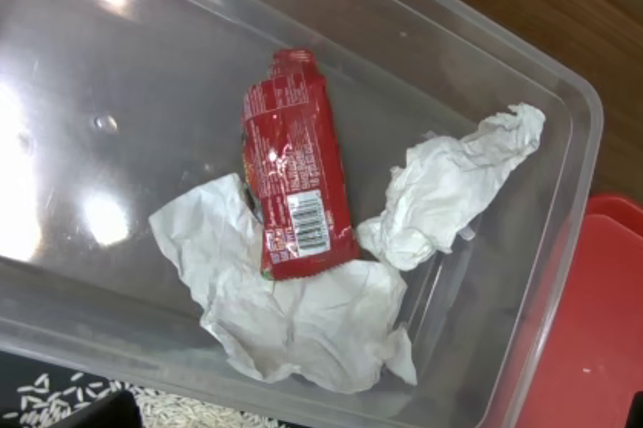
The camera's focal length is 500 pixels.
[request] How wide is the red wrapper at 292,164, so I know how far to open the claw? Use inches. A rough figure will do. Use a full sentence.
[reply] The red wrapper at 292,164 is roughly 2 in across.
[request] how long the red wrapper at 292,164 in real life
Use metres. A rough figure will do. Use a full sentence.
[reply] Taking its longest dimension, the red wrapper at 292,164 measures about 0.11 m.
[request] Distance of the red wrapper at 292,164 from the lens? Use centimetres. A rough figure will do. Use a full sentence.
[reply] Along the camera's viewing axis, the red wrapper at 292,164 is 25 cm out.
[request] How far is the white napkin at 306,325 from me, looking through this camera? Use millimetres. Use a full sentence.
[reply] The white napkin at 306,325 lies at roughly 262 mm from the camera.
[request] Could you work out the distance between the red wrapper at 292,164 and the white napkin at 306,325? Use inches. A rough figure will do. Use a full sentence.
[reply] The red wrapper at 292,164 and the white napkin at 306,325 sit about 3 in from each other.
